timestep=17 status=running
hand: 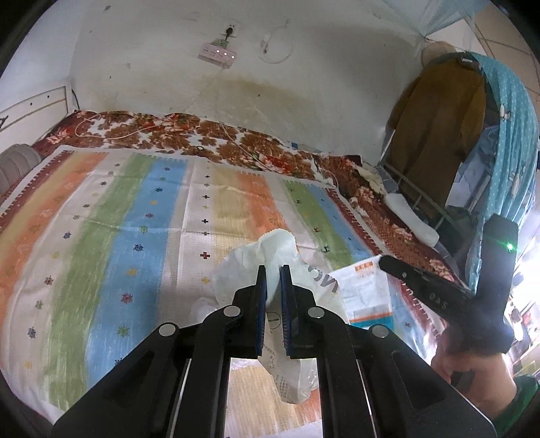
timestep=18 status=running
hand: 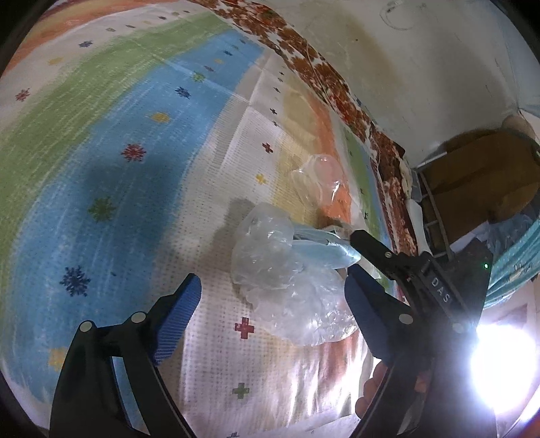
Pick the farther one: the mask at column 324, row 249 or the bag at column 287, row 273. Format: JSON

{"value": "mask"}

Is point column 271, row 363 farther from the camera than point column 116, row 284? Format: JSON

{"value": true}

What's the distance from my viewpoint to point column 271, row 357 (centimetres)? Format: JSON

{"value_cm": 16.8}

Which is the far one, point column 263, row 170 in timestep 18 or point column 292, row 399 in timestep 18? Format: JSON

{"value": "point column 263, row 170 in timestep 18"}

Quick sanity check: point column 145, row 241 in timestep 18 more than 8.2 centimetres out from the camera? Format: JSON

{"value": true}

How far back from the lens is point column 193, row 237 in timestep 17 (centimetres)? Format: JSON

{"value_cm": 43.4}

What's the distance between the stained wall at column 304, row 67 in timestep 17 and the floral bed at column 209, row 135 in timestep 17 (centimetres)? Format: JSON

{"value_cm": 62.2}

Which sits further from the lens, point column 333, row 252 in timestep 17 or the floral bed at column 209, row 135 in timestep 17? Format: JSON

{"value": "floral bed at column 209, row 135 in timestep 17"}

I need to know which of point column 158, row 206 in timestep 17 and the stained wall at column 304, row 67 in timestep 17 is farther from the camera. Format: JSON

{"value": "stained wall at column 304, row 67 in timestep 17"}

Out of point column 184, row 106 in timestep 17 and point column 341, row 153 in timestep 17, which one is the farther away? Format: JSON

{"value": "point column 341, row 153 in timestep 17"}

